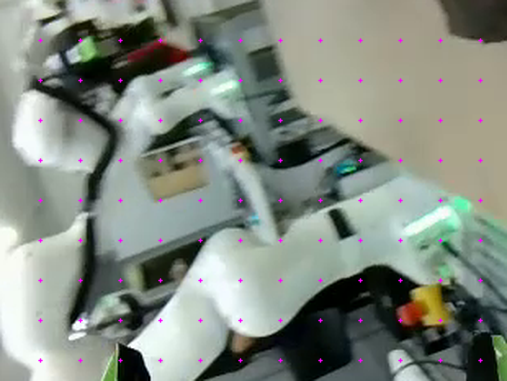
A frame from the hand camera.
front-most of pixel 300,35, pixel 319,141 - Pixel 300,35
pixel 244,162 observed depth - 2.54 m
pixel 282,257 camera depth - 0.87 m
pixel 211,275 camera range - 0.91 m
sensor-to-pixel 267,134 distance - 2.42 m
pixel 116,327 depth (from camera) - 2.47 m
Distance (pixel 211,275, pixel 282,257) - 0.12 m
